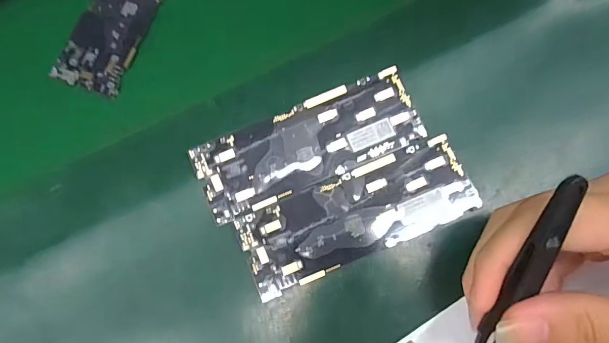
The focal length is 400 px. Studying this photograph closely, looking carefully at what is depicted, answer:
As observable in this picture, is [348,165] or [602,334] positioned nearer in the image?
[602,334]

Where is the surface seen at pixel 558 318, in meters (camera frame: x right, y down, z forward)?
(0.095, 0.055, 0.152)

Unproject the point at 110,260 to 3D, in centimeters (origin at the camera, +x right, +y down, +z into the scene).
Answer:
(-10.5, 4.8, 21.4)

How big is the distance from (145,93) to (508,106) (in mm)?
210

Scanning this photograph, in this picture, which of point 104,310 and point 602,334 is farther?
point 104,310

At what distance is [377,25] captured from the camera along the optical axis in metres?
0.232

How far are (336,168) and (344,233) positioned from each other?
3.6cm

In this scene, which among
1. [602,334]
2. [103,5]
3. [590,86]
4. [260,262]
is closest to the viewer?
[602,334]

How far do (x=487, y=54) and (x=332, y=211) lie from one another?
5.06 inches

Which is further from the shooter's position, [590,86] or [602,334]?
[590,86]

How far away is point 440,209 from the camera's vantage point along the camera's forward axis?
21.3 cm

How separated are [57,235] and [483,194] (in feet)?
0.758

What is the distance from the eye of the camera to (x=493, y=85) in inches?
9.11

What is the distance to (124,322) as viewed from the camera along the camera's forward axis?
208mm

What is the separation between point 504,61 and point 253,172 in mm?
156

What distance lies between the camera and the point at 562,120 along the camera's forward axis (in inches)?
8.90

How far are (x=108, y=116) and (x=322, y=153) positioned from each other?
0.128 meters

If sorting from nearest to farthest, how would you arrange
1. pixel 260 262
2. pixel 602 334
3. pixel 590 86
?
pixel 602 334 → pixel 260 262 → pixel 590 86

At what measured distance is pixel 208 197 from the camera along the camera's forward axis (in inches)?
8.46

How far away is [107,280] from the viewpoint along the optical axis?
0.212 m

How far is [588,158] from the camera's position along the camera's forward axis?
21.8 centimetres

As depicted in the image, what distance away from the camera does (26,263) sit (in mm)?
212

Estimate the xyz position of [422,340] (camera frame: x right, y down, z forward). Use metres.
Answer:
(0.059, 0.084, 0.200)
